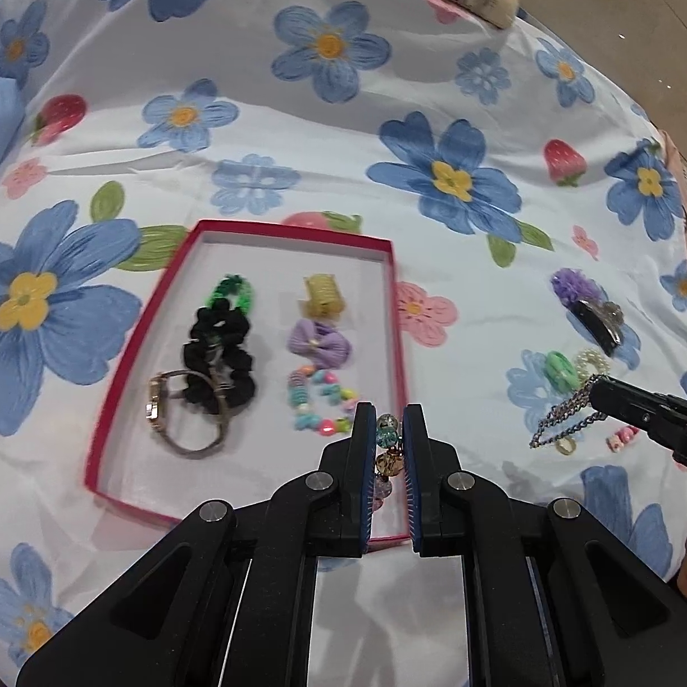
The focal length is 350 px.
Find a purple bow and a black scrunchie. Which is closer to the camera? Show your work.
Purple bow: at (314, 340), depth: about 27.1 cm
Black scrunchie: at (223, 328), depth: about 23.5 cm
Comparison: 23.5 < 27.1
Closer: black scrunchie
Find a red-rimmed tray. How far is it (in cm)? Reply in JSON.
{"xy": [133, 470], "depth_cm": 17.2}
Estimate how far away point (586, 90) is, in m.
0.517
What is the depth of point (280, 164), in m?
0.408
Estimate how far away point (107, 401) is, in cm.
17.7
